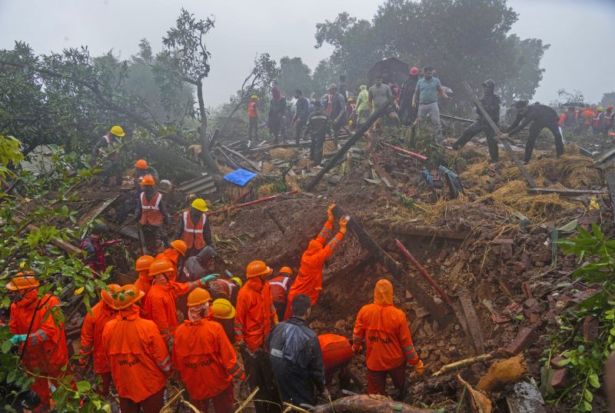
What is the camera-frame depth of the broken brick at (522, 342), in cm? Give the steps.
Opposite edges: (532, 327), (511, 354)
True size across the line of sight: about 35.5 cm
Size in the image = sqrt((532 - 511)^2 + (354 - 327)^2) = 34 px
Focal length: about 370 px
Depth = focal length * true size / size in the image = 370 * 35.5 / 34 = 386.3 cm
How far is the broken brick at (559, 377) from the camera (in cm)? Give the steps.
Opposite edges: (558, 369), (558, 387)
True size across the line of sight: about 15.7 cm
Size in the image = 387 - 369 = 18 px
Depth = focal length * true size / size in the image = 370 * 15.7 / 18 = 322.7 cm
